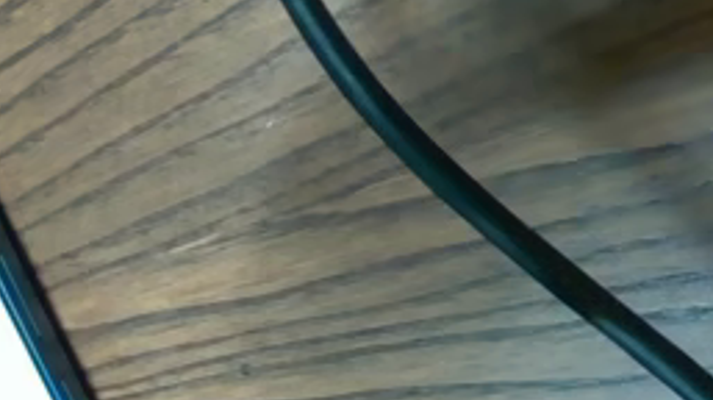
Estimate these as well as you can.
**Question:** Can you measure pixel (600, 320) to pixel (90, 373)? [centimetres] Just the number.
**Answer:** 10.8

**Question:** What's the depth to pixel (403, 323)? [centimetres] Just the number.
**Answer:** 15.7

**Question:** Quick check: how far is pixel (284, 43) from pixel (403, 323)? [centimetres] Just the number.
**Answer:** 5.2

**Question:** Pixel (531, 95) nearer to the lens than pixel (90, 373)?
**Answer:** yes

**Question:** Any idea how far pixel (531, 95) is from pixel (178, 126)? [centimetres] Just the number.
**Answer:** 6.1

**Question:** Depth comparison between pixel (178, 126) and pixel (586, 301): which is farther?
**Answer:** pixel (178, 126)

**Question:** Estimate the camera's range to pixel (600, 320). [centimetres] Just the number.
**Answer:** 13.7

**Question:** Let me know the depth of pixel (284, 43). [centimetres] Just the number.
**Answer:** 14.4

